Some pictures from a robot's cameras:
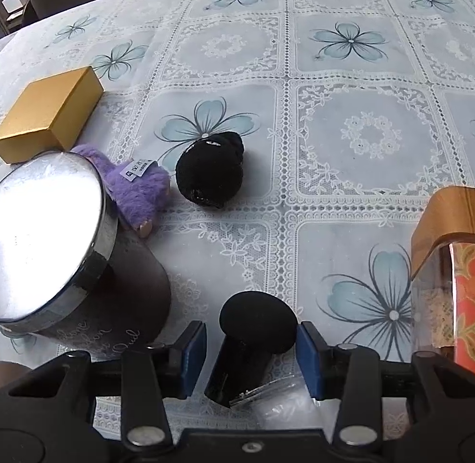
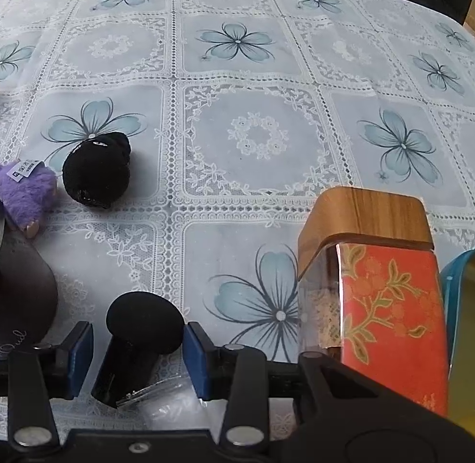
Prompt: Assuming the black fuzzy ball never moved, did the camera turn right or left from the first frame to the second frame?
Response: Right.

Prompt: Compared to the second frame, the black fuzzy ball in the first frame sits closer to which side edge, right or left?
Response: Right.

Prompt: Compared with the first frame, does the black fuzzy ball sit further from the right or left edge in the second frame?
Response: Right.

